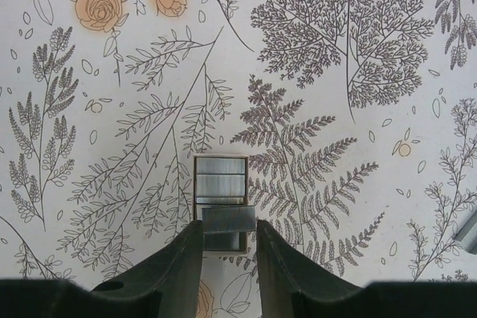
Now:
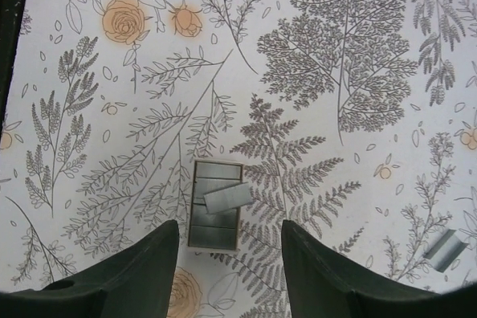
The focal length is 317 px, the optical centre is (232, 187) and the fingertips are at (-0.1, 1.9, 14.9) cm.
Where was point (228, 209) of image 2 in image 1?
[234, 206]
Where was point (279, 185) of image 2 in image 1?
[288, 174]
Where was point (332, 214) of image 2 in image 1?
[348, 201]
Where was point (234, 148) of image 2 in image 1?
[235, 137]
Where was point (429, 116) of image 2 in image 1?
[450, 82]
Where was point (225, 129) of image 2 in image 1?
[223, 117]
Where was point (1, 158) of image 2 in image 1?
out of view
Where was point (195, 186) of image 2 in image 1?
[196, 184]
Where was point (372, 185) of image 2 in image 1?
[390, 164]
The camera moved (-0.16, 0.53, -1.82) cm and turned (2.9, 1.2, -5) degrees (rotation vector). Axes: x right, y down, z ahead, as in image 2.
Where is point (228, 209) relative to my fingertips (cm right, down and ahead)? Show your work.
Same point in image 1: (234, 206)
Lens distortion: small
With the camera's turn undone = (234, 206) rotated by (-2.9, -1.2, 5) degrees = (225, 222)
Shift in y = 222 - 209 = 13 px
Pixels from centre = 222 - 187 = 35 px
Depth = (focal length * move down - pixels from centre * move ahead) / shift = (317 * 0.53 - 35 * (-1.82)) / 13 = (168.01 - (-63.7)) / 13 = 231.71 / 13 = 17.8 cm
Right of the camera = (x - centre x) * depth / focal length = (228 - 232) * 17.8 / 317 = -0.2 cm
Down from the camera = (y - centre y) * depth / focal length = (209 - 187) * 17.8 / 317 = 1.2 cm
From the fingertips = (right, down, depth) - fingertips = (-0.2, 1.2, 17.8) - (-0.1, 1.9, 14.9) = (-0.1, -0.7, 2.9) cm
Between the fingers? no
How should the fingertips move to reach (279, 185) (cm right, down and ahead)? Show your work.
Same point in image 1: (288, 174)
Lens distortion: small, but the parallax is too slight for a reliable depth
Estimated depth ≈ 20.0 cm
Right of the camera = (x - centre x) * depth / focal length = (279 - 232) * 20.0 / 317 = 3.0 cm
Down from the camera = (y - centre y) * depth / focal length = (185 - 187) * 20.0 / 317 = -0.1 cm
From the fingertips = (right, down, depth) - fingertips = (3.0, -0.1, 20.0) - (-0.1, 1.9, 14.9) = (3.1, -2.0, 5.1) cm
Between the fingers? no
